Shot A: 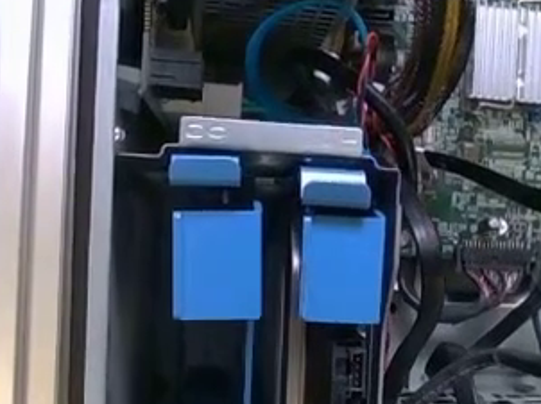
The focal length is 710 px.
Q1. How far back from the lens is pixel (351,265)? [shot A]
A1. Depth: 17.2 centimetres.

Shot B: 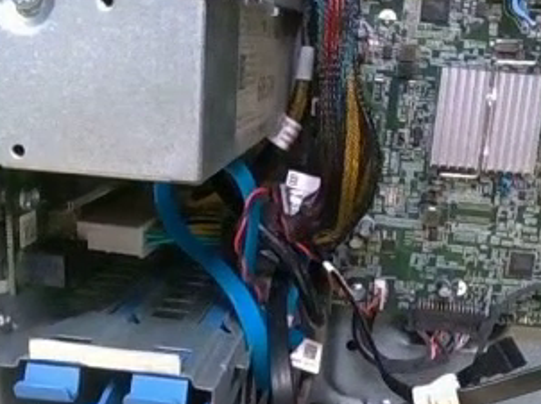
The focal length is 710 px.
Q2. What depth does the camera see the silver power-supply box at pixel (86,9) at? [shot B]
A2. Around 16.9 centimetres.

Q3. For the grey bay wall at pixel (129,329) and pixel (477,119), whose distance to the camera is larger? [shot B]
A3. I'd go with pixel (477,119).

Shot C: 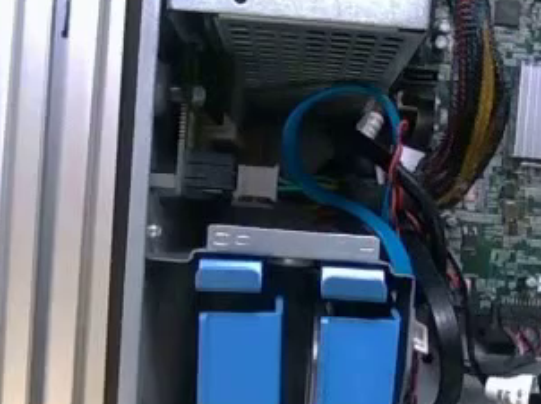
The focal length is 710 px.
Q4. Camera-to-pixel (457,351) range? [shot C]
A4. Depth: 21.0 centimetres.

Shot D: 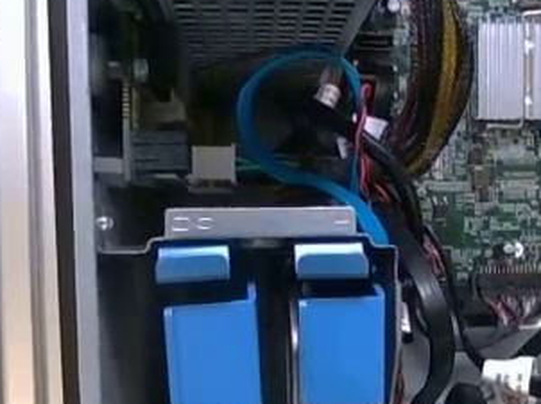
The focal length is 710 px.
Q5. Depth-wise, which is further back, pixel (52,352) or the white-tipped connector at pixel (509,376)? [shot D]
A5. Pixel (52,352) lies farther out.

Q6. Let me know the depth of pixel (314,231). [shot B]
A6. Depth: 25.6 centimetres.

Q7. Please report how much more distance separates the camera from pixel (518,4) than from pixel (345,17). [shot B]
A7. I'd say 5.6 centimetres.

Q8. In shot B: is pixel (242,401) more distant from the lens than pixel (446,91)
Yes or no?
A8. no

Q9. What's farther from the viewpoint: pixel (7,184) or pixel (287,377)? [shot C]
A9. Probably pixel (7,184).

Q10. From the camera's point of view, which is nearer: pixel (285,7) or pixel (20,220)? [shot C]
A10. Pretty sure it's pixel (285,7).

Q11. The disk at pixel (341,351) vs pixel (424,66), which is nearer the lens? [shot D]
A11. The disk at pixel (341,351), by the look of it.

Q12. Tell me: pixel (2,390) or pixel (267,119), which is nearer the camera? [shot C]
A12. The closer one is pixel (267,119).

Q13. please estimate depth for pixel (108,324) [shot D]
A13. Maybe 15.9 centimetres.

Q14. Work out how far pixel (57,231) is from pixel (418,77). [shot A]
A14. Straight line: 17.3 centimetres.

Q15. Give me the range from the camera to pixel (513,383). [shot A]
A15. Pixel (513,383) sits about 30.7 centimetres away.

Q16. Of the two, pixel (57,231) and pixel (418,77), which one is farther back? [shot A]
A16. Pixel (57,231) is further away.

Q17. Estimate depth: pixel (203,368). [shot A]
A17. Roughly 31.5 centimetres from the viewpoint.

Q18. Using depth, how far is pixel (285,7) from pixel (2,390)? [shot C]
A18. Somewhere around 25.2 centimetres.

